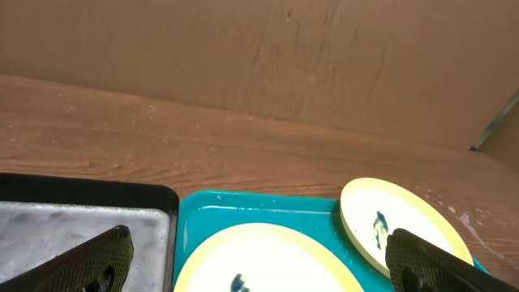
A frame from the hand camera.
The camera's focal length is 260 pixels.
Relative to the metal tray @ x=58, y=211, is the gripper on the right or the left in this photo? Answer: Right
Tell me whether the pale yellow-green plate @ x=284, y=263 needs to go down or up in the image to reach the metal tray @ x=58, y=211. Answer: Up
If the gripper stays put, must the pale yellow-green plate @ x=284, y=263 move to the right to align with it? Answer: No
